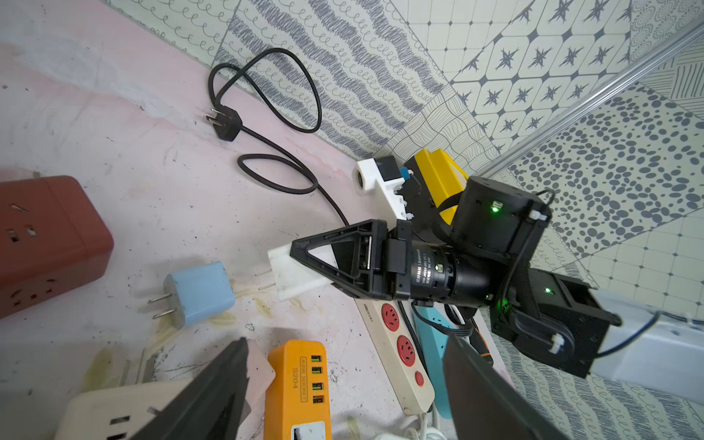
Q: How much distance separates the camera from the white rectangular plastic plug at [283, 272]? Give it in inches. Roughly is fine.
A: 9 in
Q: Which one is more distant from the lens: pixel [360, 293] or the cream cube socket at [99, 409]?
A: pixel [360, 293]
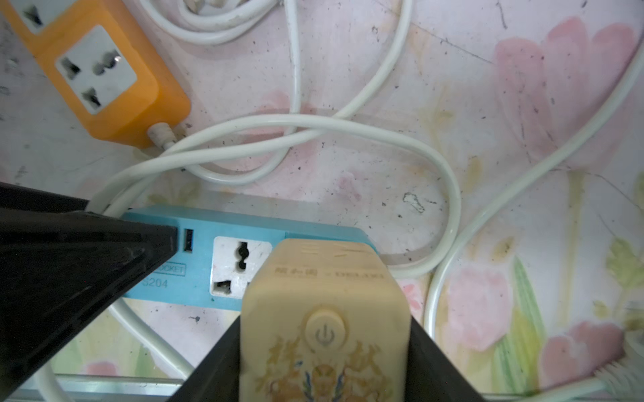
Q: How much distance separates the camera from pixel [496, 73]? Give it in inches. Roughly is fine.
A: 6 in
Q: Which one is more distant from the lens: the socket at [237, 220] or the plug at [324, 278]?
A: the socket
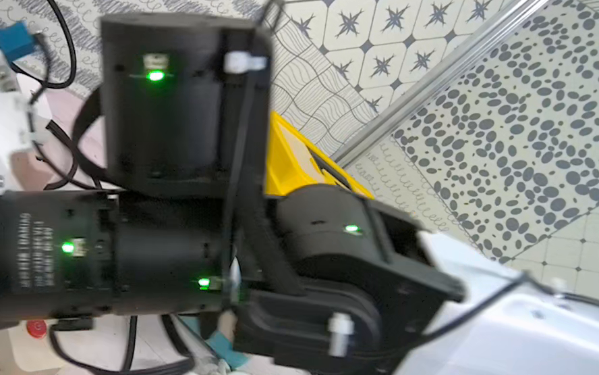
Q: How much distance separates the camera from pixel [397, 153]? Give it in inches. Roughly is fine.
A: 40 in
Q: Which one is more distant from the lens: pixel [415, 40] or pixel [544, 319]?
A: pixel [415, 40]
